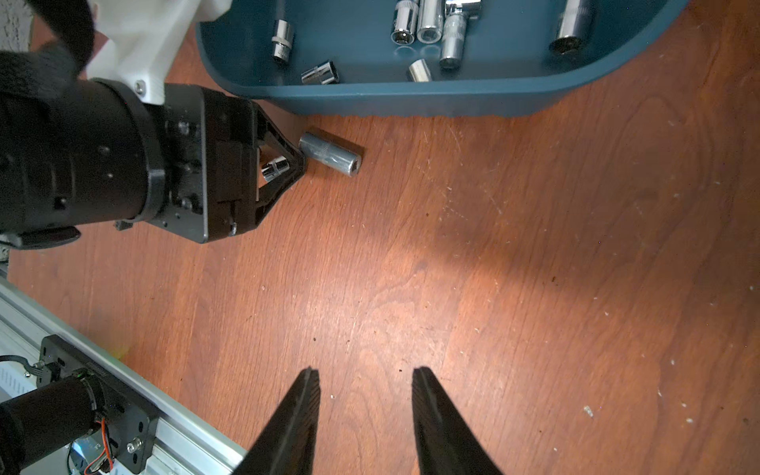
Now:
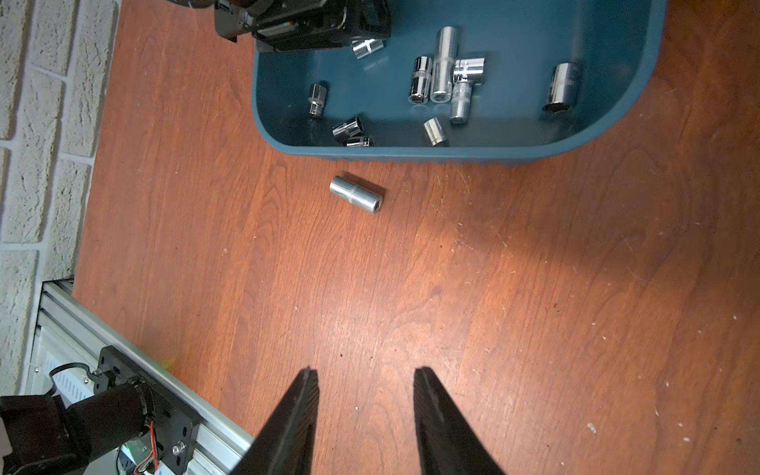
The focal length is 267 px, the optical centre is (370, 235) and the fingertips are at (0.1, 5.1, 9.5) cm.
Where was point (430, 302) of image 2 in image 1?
[414, 278]
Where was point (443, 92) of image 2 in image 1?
[432, 26]
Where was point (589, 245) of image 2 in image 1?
[594, 210]
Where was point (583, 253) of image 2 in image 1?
[587, 219]
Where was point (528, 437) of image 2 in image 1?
[519, 423]
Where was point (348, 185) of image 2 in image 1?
[320, 142]
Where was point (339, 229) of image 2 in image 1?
[310, 197]
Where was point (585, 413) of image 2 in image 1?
[581, 395]
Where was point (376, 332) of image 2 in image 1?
[353, 313]
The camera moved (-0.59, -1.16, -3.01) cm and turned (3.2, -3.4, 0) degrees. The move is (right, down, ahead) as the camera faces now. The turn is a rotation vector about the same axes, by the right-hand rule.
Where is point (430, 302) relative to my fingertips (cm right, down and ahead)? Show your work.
Match in image 1: (414, 278)
Lens distortion: small
Corrected for the turn = (414, 278) rotated by (-3.2, 3.4, 0) degrees = (431, 294)
Parallax in y = 294 - 302 = -8 px, too small to triangulate
Depth by eye ≈ 21.9 cm
Right of the camera ≈ 4.9 cm
Down from the camera ≈ 5.2 cm
Offset = (right, down, depth) - fingertips = (4.9, 5.2, 21.9) - (0.1, 5.1, 9.5) = (4.8, 0.1, 12.4) cm
Is that point where the fingertips would close? no
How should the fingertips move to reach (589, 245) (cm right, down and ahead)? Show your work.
Match in image 1: (594, 210)
Lens distortion: small
Corrected for the turn = (594, 210) rotated by (-3.2, 3.4, 0) degrees = (622, 224)
Parallax in x = 622 - 589 = 33 px
Pixels from centre = 622 - 370 = 252 px
Depth = (focal length * move right - pixels from centre * move ahead) / parallax = (267 * (-0.59) - 252 * (-3.01)) / 33 = (-157.53 - (-758.52)) / 33 = 600.99 / 33 = 18.2 cm
Right of the camera = (x - centre x) * depth / focal length = (589 - 370) * 18.2 / 267 = 14.9 cm
Down from the camera = (y - centre y) * depth / focal length = (245 - 235) * 18.2 / 267 = 0.7 cm
Offset = (right, down, depth) - fingertips = (14.9, 0.7, 18.2) - (0.1, 5.1, 9.5) = (14.8, -4.4, 8.7) cm
Is that point where the fingertips would close? no
